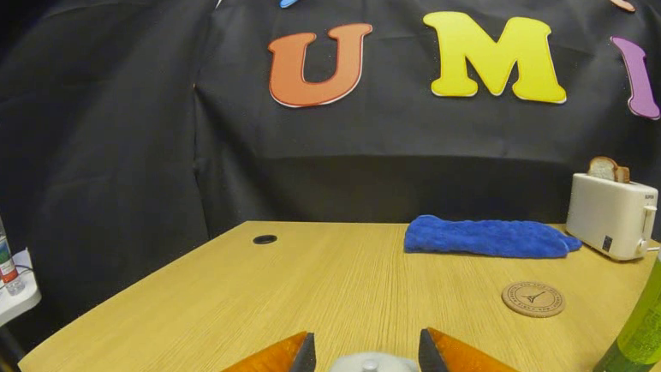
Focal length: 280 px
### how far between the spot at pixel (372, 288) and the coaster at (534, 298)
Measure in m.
0.216 m

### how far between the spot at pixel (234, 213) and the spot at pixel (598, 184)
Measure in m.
0.960 m

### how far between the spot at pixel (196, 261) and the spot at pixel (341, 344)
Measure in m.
0.372 m

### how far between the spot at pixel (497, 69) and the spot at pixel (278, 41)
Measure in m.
0.640 m

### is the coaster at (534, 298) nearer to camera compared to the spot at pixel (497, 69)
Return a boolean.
true

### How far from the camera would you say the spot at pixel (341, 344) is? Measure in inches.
8.7 in

